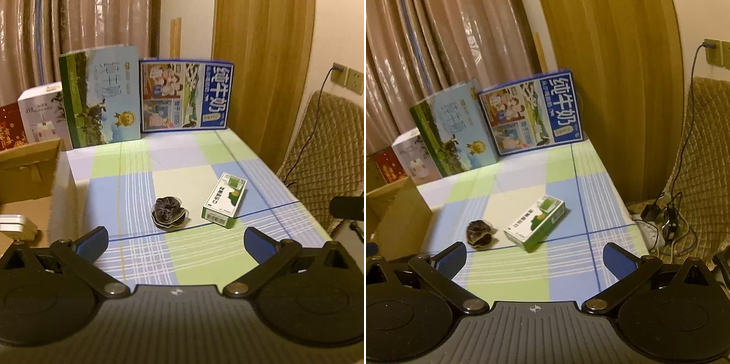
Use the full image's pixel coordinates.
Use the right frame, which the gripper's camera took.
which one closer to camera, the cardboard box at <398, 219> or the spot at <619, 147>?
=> the cardboard box at <398, 219>
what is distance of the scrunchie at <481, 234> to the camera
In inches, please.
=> 14.5 in
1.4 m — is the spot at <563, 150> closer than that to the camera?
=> yes
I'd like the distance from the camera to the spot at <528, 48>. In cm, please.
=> 121.6 cm
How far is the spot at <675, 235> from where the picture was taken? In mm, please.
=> 616 mm
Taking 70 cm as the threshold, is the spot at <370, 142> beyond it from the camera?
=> yes
